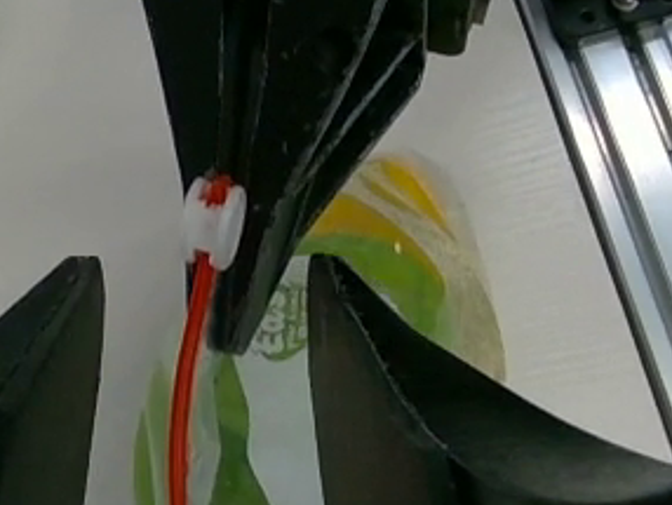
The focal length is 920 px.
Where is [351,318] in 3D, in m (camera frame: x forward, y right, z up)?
(0.120, 0.002, -0.008)

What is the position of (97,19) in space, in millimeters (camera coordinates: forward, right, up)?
(495, -134, 131)

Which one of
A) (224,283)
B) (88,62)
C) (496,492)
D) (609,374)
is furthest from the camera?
(88,62)

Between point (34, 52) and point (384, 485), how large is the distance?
0.46m

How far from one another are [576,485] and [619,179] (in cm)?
41.6

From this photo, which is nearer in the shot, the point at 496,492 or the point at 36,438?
the point at 496,492

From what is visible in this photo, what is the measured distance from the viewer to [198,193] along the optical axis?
17.8cm

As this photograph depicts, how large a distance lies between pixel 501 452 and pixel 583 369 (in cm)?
38.1

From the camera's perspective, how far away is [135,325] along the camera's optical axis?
1.495 ft

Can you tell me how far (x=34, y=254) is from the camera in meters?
0.47

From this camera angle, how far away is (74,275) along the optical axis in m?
0.13

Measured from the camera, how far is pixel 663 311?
45.4cm

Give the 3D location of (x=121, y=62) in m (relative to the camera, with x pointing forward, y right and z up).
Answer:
(0.488, -0.118, 0.104)

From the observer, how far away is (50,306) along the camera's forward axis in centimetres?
11.6

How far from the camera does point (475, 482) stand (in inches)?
2.80

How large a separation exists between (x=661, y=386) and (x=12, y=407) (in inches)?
15.93

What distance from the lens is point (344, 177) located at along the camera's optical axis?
0.21 meters

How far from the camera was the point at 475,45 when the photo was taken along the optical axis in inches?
19.14

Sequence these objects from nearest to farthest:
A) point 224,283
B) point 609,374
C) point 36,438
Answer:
point 36,438 → point 224,283 → point 609,374

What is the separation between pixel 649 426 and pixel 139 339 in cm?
23.8

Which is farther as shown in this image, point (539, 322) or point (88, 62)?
point (88, 62)

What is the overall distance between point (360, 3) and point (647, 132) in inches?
14.14

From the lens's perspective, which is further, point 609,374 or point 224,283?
point 609,374
